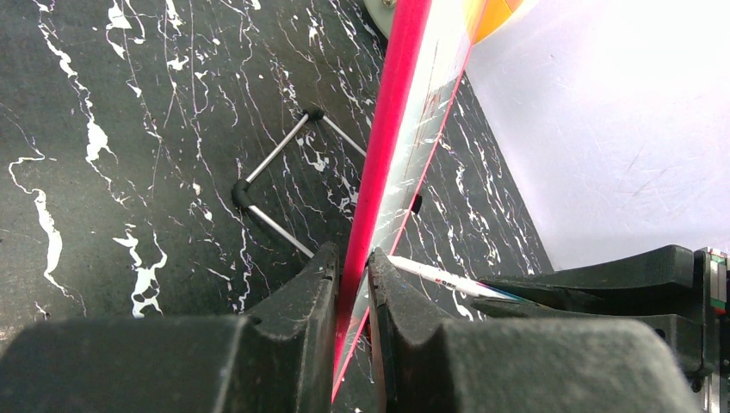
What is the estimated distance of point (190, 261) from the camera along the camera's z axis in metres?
0.25

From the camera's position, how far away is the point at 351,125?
1.442 feet

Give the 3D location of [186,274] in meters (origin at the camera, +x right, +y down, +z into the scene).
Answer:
(-0.115, 0.043, 0.247)

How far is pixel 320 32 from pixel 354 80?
0.235ft

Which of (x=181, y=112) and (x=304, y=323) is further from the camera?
(x=181, y=112)

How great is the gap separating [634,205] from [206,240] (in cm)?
73.1

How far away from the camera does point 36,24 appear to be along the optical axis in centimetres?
23.7

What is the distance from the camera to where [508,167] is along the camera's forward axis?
79.4cm

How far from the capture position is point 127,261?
8.89 inches

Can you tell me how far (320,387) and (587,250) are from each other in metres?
0.79

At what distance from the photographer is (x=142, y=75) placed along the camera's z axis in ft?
0.90

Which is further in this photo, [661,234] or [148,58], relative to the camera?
[661,234]

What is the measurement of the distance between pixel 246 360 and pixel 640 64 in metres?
0.82

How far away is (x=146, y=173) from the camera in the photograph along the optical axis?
0.25 m

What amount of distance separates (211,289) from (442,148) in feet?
1.42

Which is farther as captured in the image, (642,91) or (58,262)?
(642,91)

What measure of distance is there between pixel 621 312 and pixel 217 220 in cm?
27.3

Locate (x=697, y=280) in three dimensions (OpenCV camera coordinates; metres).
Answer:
(0.167, 0.035, 0.181)

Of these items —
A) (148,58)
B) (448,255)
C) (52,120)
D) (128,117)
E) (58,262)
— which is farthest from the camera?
(448,255)

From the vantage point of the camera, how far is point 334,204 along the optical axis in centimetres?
37.1

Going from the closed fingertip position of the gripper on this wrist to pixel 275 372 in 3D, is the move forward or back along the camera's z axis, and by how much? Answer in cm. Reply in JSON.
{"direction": "back", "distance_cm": 10.0}

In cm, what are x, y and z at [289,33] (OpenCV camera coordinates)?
(-7.7, -19.9, 41.8)

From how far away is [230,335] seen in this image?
37 millimetres

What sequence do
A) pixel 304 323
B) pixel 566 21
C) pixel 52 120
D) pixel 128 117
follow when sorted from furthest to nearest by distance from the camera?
pixel 566 21
pixel 128 117
pixel 52 120
pixel 304 323

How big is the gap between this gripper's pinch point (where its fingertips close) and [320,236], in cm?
19.7

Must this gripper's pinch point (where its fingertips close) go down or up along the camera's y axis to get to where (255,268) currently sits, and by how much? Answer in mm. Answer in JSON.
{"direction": "down", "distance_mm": 27}

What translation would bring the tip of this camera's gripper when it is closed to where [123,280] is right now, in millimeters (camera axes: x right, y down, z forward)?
(-138, 24, 71)
